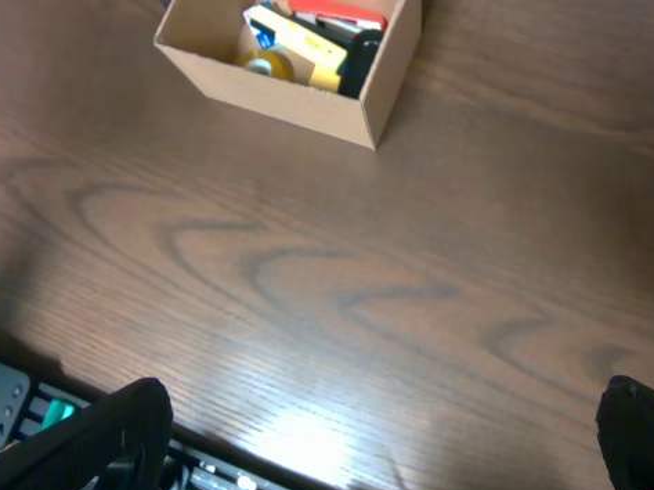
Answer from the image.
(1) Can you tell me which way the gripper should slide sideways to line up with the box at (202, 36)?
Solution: left
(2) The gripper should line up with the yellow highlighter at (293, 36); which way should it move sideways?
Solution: left
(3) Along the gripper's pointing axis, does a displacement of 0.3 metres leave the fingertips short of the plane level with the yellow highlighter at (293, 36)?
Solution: yes
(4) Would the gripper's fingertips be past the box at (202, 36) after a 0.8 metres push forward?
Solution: yes
